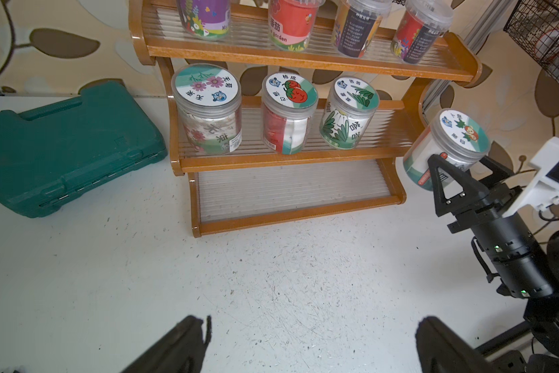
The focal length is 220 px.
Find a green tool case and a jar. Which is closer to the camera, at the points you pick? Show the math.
Green tool case: at (70, 144), depth ≈ 39.7 cm
Jar: at (207, 89), depth ≈ 28.7 cm
Depths: 28.7 < 39.7
Closer to the camera: jar
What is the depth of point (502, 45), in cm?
64.2
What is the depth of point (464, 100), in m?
0.758
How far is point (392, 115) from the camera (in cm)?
51.4
